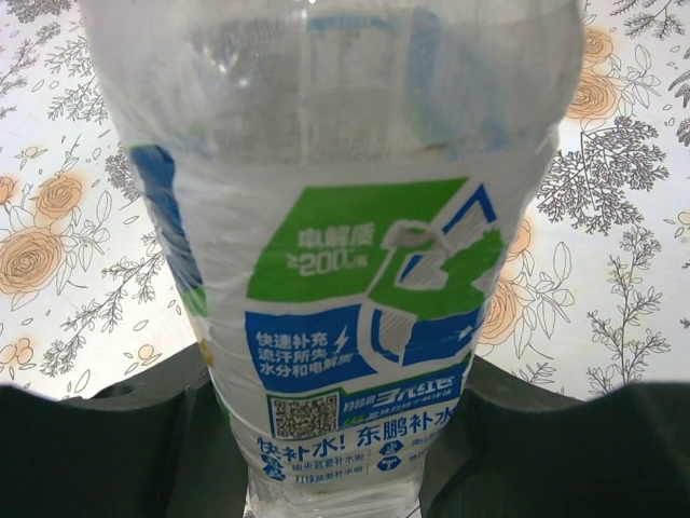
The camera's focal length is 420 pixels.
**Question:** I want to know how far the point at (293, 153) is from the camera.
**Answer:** approximately 4.3 centimetres

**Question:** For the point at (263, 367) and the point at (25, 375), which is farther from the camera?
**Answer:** the point at (25, 375)

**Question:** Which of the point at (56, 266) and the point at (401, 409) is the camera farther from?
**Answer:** the point at (56, 266)

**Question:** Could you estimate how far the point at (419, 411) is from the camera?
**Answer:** approximately 7.3 centimetres

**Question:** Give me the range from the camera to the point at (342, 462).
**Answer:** approximately 7.7 centimetres

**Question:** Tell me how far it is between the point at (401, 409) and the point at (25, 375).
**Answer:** approximately 21.1 centimetres

